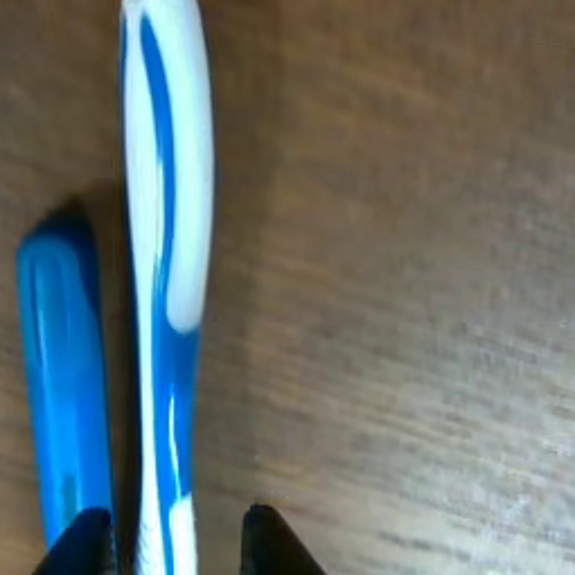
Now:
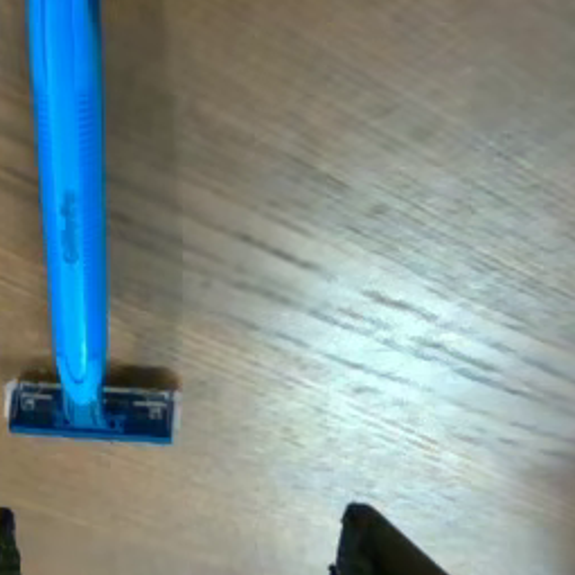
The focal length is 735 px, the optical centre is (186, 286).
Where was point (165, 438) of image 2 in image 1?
out of view
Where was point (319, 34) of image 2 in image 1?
[238, 264]
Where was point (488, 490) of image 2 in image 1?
out of view
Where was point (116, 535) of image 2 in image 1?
out of view
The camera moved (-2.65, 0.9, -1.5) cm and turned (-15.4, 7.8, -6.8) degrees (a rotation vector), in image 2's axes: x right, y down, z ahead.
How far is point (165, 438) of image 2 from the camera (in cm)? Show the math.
In image 1: out of view, so can't triangulate
Depth by eye ≈ 17.7 cm
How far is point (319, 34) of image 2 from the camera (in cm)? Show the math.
In image 1: (238, 264)
Lens distortion: small
Corrected for the turn = (238, 264) rotated by (15.4, -7.8, 6.8) degrees = (152, 61)
Disparity in x = 152 - 319 = -167 px
Pixels from centre = 152 - 186 = -34 px
Depth = (focal length · move right - pixels from centre · move ahead) / disparity = (735 · (-2.65) - (-34) · (-1.5)) / (-167) = (-1947.75 - 51) / (-167) = -1998.75 / (-167) = 12.0 cm
